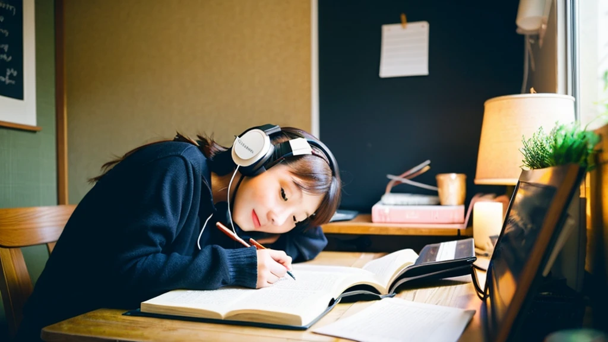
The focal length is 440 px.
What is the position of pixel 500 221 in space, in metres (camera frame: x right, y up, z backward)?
(0.61, -0.16, -1.36)

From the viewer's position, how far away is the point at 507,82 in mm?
1917

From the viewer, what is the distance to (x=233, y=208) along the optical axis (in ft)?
3.79

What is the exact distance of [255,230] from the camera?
123 centimetres

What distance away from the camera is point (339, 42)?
2.13m

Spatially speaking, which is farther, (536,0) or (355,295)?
(536,0)

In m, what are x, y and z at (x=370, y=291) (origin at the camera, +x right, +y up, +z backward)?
(0.14, -0.25, -0.91)

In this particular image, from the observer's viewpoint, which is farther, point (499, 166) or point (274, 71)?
point (274, 71)

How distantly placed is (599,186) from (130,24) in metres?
2.31

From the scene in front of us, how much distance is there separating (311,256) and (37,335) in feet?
2.45

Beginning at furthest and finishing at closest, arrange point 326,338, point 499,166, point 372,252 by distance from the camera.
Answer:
point 372,252 → point 499,166 → point 326,338

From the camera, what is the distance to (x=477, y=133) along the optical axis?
6.44 ft

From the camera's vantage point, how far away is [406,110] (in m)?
2.05

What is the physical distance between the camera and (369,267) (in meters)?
1.17

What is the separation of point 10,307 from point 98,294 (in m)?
0.33

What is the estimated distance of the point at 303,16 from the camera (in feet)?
6.98

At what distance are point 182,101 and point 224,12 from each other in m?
0.51

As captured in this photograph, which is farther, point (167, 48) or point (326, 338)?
point (167, 48)

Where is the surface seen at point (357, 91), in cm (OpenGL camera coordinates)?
(26, 38, -211)

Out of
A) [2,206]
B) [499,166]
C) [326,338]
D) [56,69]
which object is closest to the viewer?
[326,338]

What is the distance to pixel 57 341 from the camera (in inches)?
28.5

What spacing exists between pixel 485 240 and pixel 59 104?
2.14 metres

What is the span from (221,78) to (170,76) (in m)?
0.30
